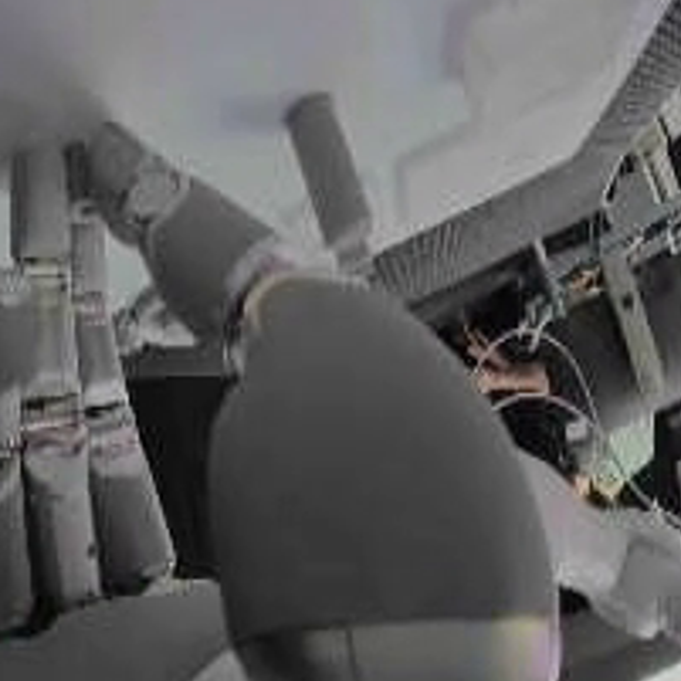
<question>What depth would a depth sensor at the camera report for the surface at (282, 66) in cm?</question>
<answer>13.1</answer>
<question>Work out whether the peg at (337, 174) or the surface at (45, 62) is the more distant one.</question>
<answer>peg at (337, 174)</answer>
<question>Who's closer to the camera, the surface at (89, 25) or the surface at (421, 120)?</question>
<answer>surface at (89, 25)</answer>
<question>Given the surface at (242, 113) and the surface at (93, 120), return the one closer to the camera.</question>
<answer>surface at (93, 120)</answer>
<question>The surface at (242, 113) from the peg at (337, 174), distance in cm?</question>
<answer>3.8</answer>
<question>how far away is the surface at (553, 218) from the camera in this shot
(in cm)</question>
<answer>62.9</answer>
